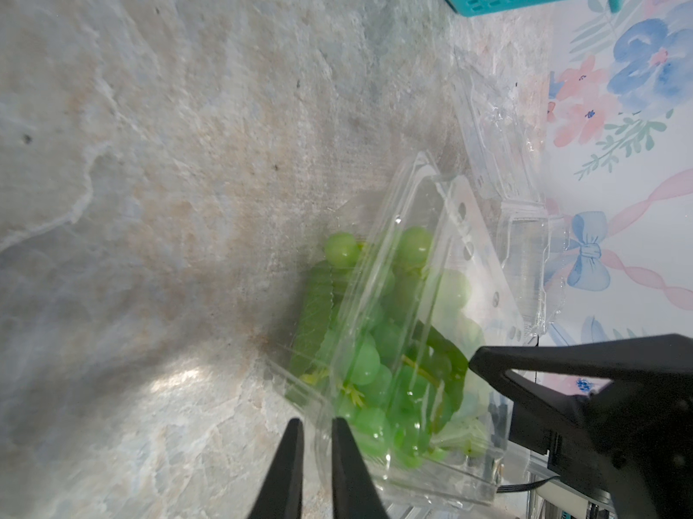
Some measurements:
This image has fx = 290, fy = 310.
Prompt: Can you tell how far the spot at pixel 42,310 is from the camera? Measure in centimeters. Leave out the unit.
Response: 8.0

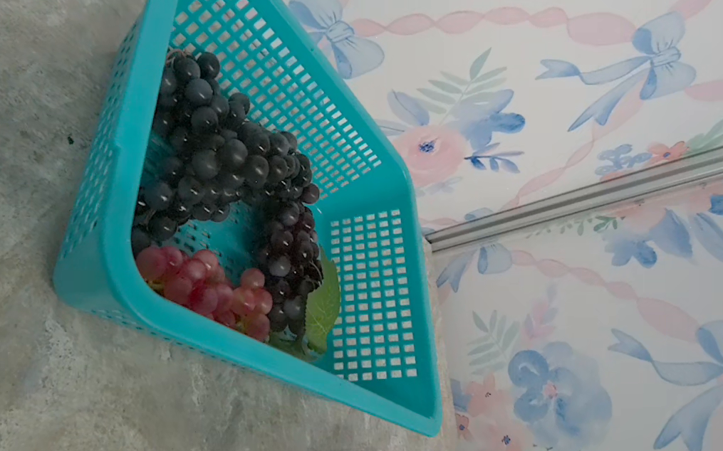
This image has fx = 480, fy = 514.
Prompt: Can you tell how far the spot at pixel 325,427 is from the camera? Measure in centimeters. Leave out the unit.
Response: 45.1

